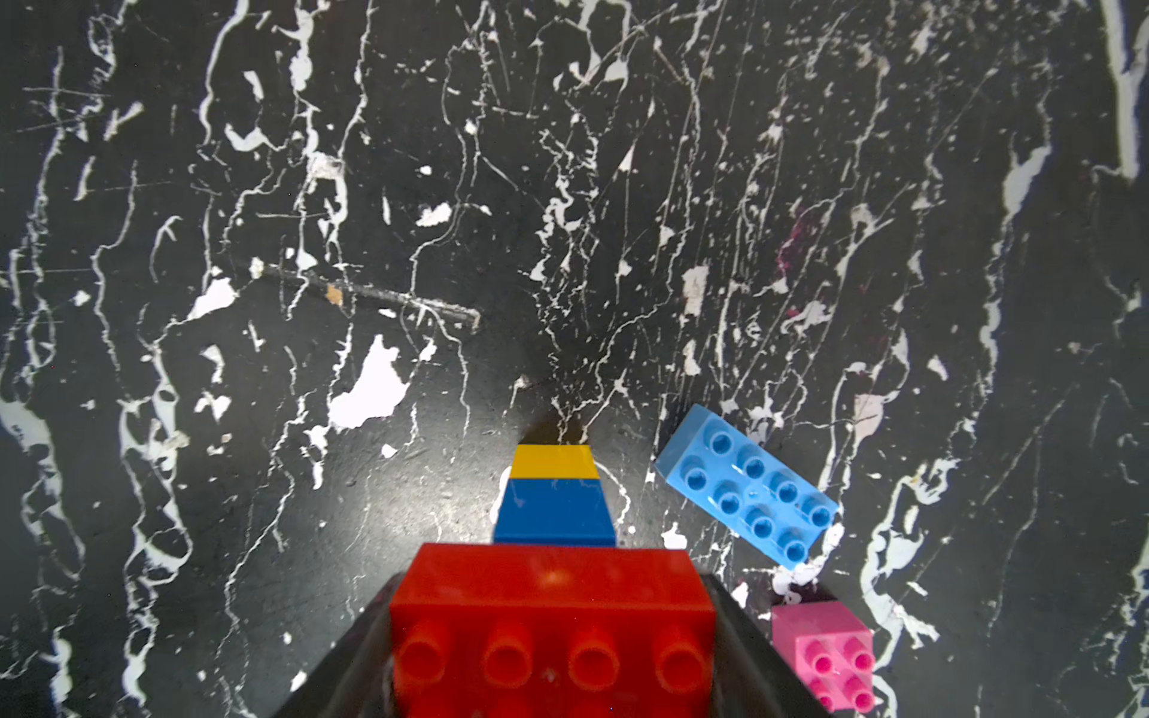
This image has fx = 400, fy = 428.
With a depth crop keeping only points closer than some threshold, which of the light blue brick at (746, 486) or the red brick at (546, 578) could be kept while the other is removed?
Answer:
the red brick
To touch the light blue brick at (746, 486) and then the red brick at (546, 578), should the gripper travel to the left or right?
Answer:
left
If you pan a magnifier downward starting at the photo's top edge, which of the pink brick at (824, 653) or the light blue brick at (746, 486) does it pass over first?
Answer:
the light blue brick
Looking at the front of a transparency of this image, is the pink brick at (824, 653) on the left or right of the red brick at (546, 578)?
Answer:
right
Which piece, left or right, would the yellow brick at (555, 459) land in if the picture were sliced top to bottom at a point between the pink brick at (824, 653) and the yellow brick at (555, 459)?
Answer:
left
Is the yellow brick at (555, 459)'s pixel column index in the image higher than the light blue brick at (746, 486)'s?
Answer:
no
